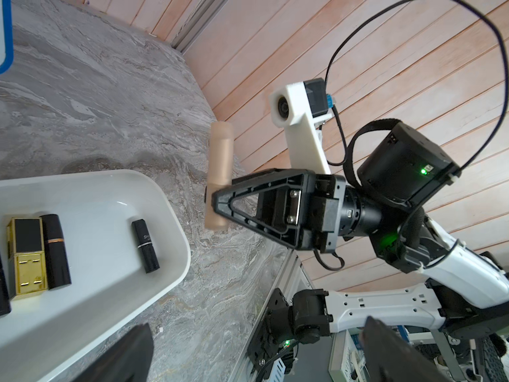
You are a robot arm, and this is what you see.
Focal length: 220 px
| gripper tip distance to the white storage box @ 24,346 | 26.3 cm |
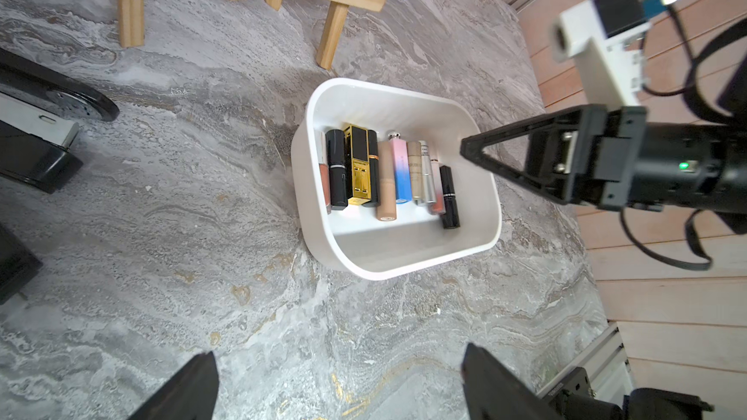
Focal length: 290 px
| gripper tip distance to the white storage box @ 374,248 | 21.1 cm |
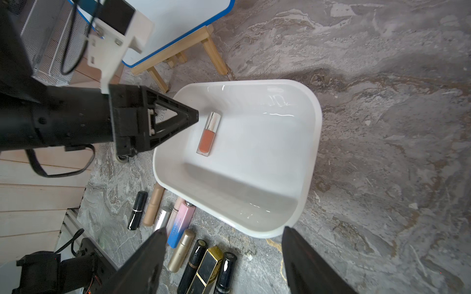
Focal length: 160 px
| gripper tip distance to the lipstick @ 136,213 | 34.0 cm |
